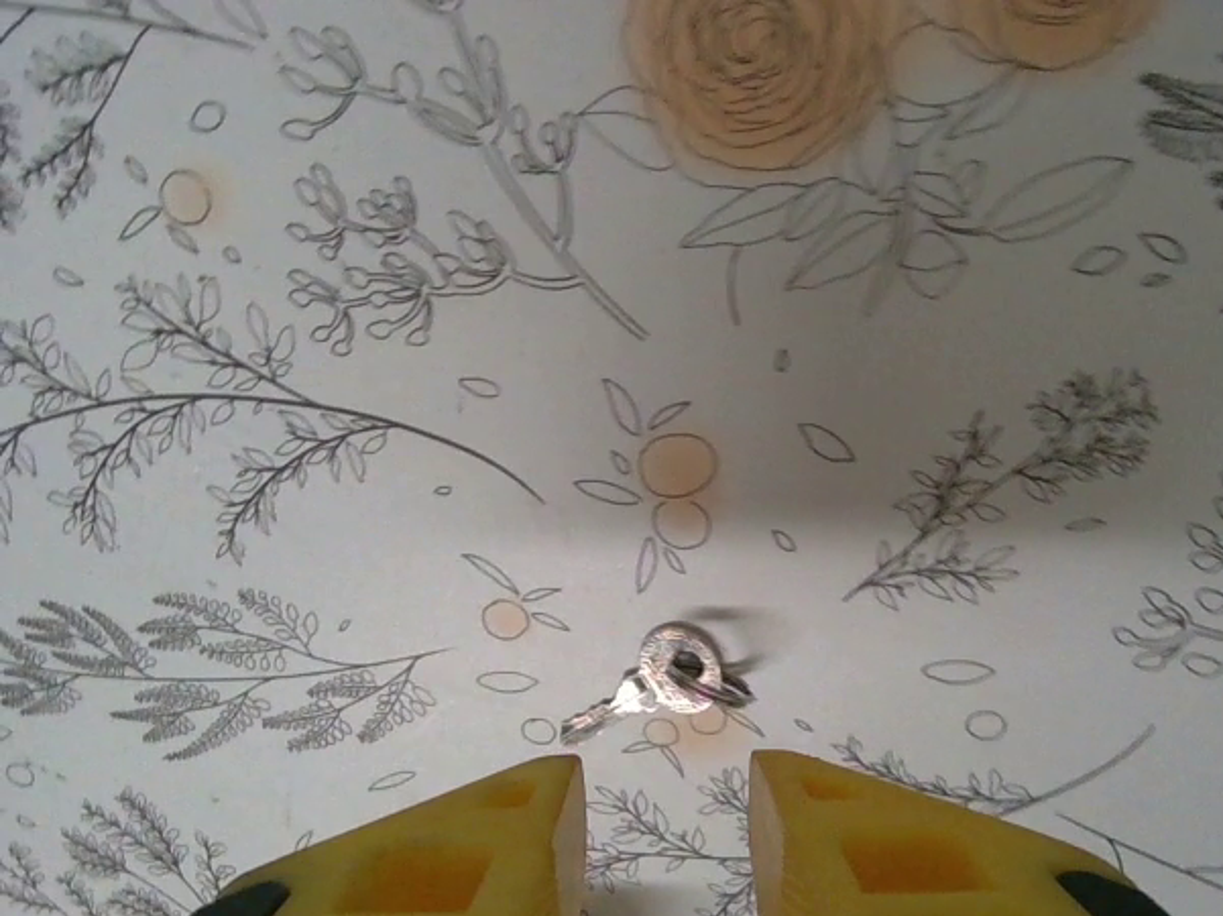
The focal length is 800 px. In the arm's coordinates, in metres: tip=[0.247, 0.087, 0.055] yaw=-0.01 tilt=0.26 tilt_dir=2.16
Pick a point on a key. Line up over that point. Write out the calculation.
Key: at (662, 682)
Where the gripper would land: (703, 635)
Error right in the picture ~ -0.008 m
Error up in the picture ~ -0.009 m
Picture right, in the arm's axes = (cos(yaw), sin(yaw)) = (cos(-0.01), sin(-0.01)) = (1.000, -0.010)
Picture up, in the arm's axes = (-sin(yaw), cos(yaw)) = (0.010, 1.000)
Move = error right * picture right + error up * picture up = -0.008 * (1.000, -0.010) + (-0.009) * (0.010, 1.000) = (-0.008, -0.009) m
Target = tip + move = (0.247, 0.087) + (-0.008, -0.009) = (0.239, 0.078) m
Distance to move = sqrt((-0.008)**2 + (-0.009)**2) = 0.012 m
Lined up before moving (within 0.02 m)? 0.012 < 0.02, so yes
